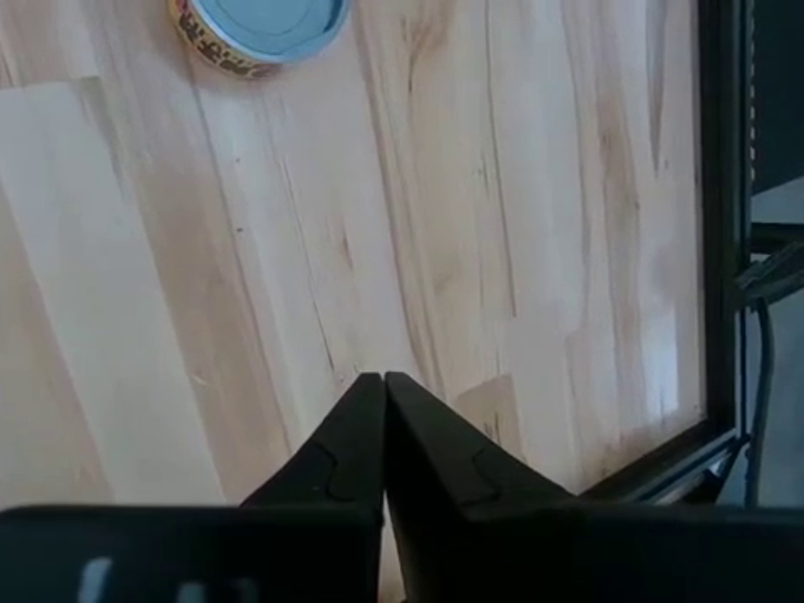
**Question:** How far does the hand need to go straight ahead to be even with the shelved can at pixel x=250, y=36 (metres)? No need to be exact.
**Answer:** 0.13

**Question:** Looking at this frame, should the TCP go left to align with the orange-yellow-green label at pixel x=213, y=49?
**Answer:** Yep

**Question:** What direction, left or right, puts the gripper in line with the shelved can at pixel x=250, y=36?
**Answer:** left

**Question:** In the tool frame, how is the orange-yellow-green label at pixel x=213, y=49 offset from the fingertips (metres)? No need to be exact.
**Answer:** 0.06 to the left, 0.08 up, 0.13 forward

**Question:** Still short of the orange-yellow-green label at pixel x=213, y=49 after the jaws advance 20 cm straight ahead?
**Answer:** Nope

